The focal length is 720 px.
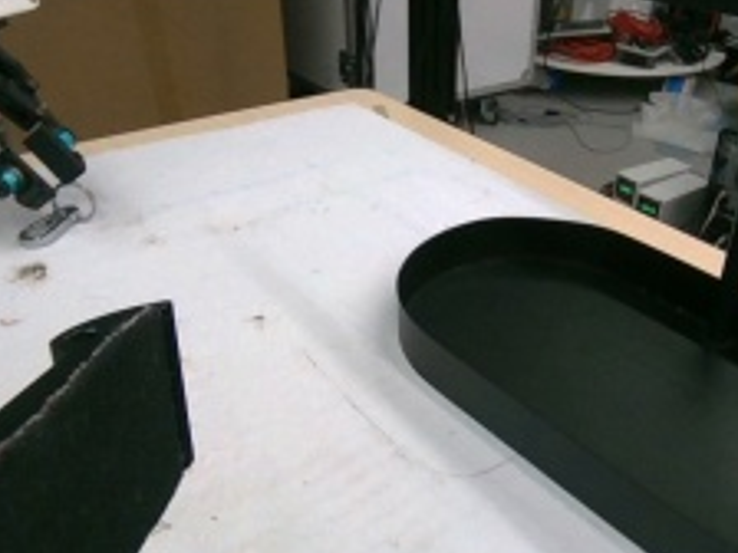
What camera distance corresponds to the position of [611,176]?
2226 mm

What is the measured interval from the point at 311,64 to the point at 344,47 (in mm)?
246

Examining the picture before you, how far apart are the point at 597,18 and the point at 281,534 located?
10.478 ft

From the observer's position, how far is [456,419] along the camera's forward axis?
1.088 feet

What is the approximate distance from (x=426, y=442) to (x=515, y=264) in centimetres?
16.5

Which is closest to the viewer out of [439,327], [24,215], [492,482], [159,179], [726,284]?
[492,482]

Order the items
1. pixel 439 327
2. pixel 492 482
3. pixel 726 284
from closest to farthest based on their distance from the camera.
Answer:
pixel 492 482 < pixel 726 284 < pixel 439 327

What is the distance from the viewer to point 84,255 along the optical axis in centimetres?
48.4

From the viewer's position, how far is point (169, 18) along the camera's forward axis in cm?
196.5

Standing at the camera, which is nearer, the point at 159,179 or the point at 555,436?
the point at 555,436

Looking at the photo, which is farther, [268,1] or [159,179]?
[268,1]

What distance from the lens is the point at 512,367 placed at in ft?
1.184

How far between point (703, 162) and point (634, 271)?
2156 mm

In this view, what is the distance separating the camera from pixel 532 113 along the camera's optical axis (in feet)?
8.970

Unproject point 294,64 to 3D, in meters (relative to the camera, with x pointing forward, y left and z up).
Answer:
(2.637, 0.257, 0.761)

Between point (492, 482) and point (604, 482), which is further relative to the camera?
point (492, 482)

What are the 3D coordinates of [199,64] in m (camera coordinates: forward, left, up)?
(2.054, 0.460, 0.585)

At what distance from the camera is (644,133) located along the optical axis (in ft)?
8.279

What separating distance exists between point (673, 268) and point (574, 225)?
0.066 metres

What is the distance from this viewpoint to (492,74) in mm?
2669

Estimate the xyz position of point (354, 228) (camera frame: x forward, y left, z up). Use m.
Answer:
(0.501, 0.009, 0.033)

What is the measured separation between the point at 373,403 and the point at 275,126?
0.402 m

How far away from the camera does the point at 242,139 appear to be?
0.658 metres
